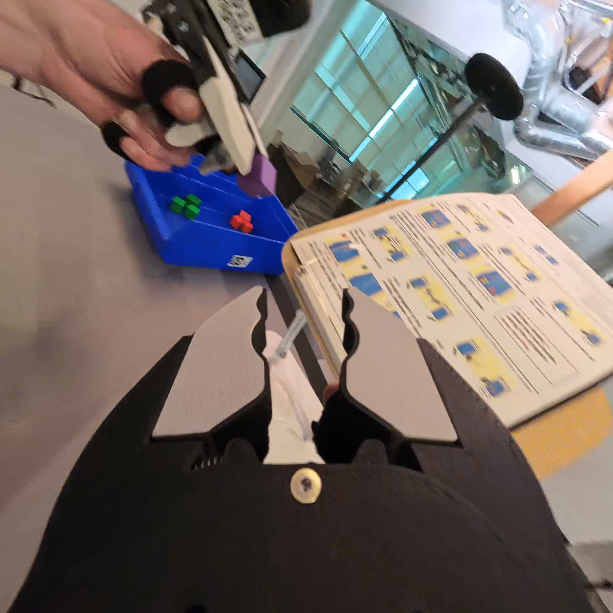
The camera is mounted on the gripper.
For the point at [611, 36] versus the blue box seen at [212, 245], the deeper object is the point at [611, 36].
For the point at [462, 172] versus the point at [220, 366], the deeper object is the point at [462, 172].
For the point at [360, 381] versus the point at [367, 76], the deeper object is the point at [367, 76].
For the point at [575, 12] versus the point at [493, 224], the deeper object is the point at [575, 12].
